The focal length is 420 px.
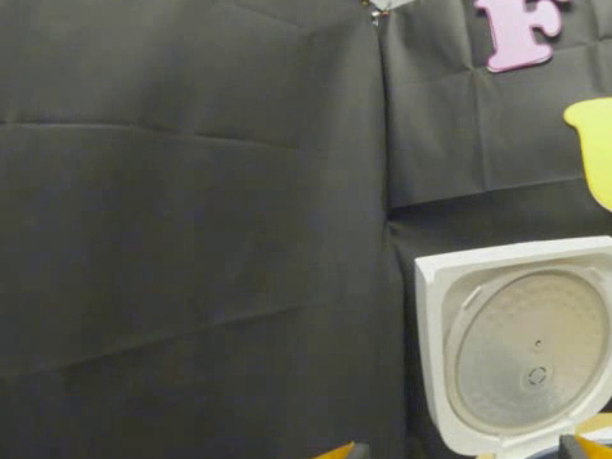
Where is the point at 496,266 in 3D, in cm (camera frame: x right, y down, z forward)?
(16.8, 3.7, 33.3)

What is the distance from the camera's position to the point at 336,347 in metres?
0.902

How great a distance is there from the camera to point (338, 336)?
91.5 centimetres

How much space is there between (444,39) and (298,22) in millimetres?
431

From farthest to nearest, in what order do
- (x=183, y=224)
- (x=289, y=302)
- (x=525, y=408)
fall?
(x=289, y=302)
(x=183, y=224)
(x=525, y=408)

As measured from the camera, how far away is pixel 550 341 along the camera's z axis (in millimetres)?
356

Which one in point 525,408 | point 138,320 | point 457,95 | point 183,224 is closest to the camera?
point 525,408

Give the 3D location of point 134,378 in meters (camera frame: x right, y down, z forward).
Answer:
(-0.328, 0.274, 0.645)

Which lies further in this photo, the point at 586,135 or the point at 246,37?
the point at 246,37

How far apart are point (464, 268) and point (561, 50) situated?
2.815ft

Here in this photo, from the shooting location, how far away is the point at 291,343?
84.1 centimetres

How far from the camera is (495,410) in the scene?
1.176ft

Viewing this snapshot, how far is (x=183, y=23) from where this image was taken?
824 mm

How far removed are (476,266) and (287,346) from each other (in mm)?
590

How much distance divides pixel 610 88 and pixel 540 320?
73.9cm

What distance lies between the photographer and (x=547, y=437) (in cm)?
35.6

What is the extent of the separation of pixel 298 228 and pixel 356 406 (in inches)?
19.35

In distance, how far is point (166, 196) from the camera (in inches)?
29.95

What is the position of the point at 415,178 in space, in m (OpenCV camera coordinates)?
(0.286, -0.158, 1.057)

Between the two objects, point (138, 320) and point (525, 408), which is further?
point (138, 320)

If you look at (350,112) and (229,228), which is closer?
(229,228)

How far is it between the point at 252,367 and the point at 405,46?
1117 mm

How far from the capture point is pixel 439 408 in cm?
34.7
